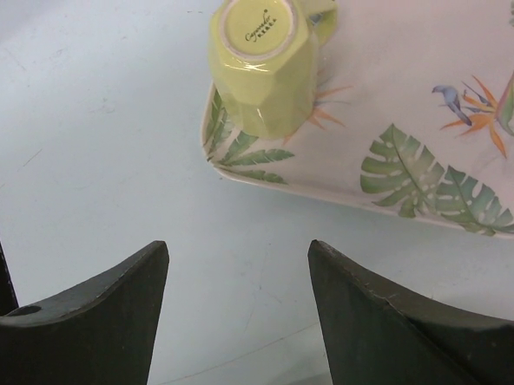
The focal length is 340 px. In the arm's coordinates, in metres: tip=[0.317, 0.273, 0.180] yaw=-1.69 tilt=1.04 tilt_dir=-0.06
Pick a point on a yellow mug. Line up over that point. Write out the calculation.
Yellow mug: at (266, 42)
Where the gripper would land: (258, 254)
Error right in the image ≈ 0.013 m
Error up in the image ≈ 0.129 m
Image right, in the arm's axes = (cos(yaw), sin(yaw)) = (cos(-1.69), sin(-1.69)) = (-0.119, -0.993)
Image up, in the arm's axes = (-sin(yaw), cos(yaw)) = (0.993, -0.119)
Move = error right × image right + error up × image up = 0.013 × (-0.119, -0.993) + 0.129 × (0.993, -0.119) = (0.127, -0.028) m
Goal = tip + move = (0.317, 0.273) + (0.127, -0.028) = (0.444, 0.245) m
Length of the move = √(0.127² + (-0.028)²) = 0.130 m
Already lined up (within 0.02 m)? 0.130 ≥ 0.02, so no
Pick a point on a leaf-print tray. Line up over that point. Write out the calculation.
Leaf-print tray: at (406, 136)
Where the gripper would land: (258, 254)
Error right in the image ≈ 0.134 m
Error up in the image ≈ 0.103 m
Image right, in the arm's axes = (cos(yaw), sin(yaw)) = (cos(-1.69), sin(-1.69)) = (-0.119, -0.993)
Image up, in the arm's axes = (-sin(yaw), cos(yaw)) = (0.993, -0.119)
Move = error right × image right + error up × image up = 0.134 × (-0.119, -0.993) + 0.103 × (0.993, -0.119) = (0.086, -0.145) m
Goal = tip + move = (0.317, 0.273) + (0.086, -0.145) = (0.403, 0.128) m
Length of the move = √(0.086² + (-0.145)²) = 0.169 m
Already lined up (within 0.02 m)? 0.169 ≥ 0.02, so no
